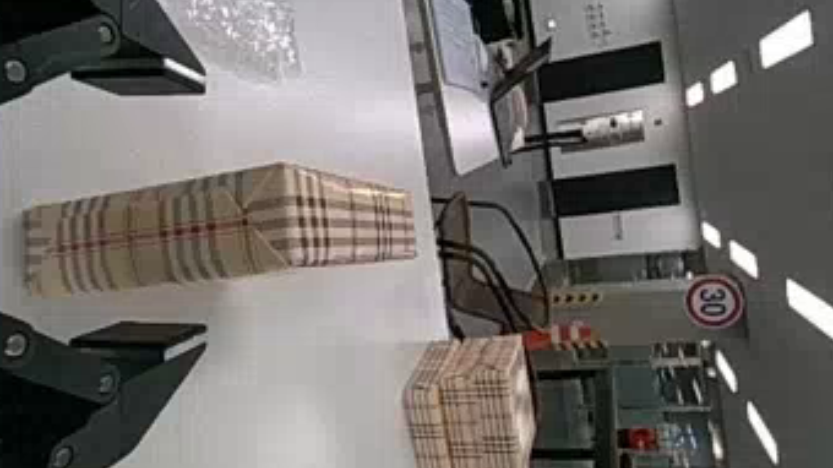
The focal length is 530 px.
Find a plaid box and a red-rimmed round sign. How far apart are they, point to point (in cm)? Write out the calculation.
Plaid box: pixel (273, 216), depth ≈ 14.6 cm
Red-rimmed round sign: pixel (714, 295), depth ≈ 435.7 cm
Difference across the image ≈ 248.4 cm
Depth difference = 435.7 - 14.6 = 421.1 cm
Distance = √(difference across the image² + depth difference²) = √(248.4² + 421.1²) = 488.9 cm
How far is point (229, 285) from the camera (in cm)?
27.5
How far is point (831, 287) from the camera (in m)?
3.996
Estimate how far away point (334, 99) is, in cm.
41.6
